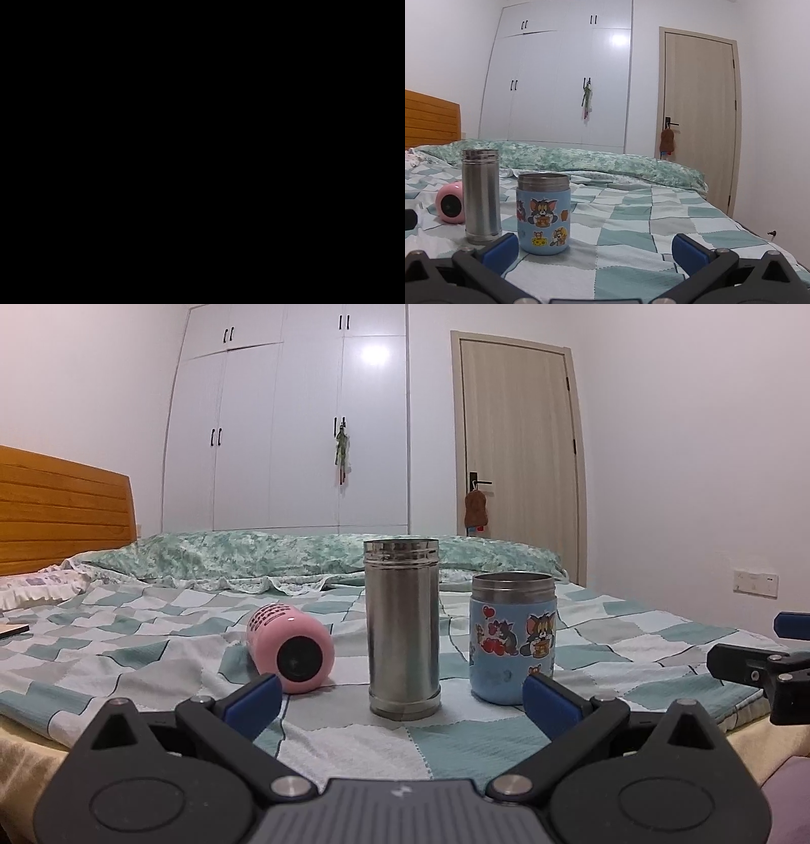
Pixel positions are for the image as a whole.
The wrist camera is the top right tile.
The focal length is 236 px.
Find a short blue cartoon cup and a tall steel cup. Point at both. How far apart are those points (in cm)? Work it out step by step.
Short blue cartoon cup: at (544, 212), depth ≈ 30.5 cm
Tall steel cup: at (482, 195), depth ≈ 31.5 cm
Gap across the image ≈ 10.0 cm
Depth gap = 31.5 - 30.5 = 1.0 cm
Distance = sqrt(gap across the image^2 + depth gap^2) = sqrt(10.0^2 + 1.0^2) = 10.0 cm
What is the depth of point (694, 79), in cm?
211.8
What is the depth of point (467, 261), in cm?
7.5
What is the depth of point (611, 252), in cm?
33.1
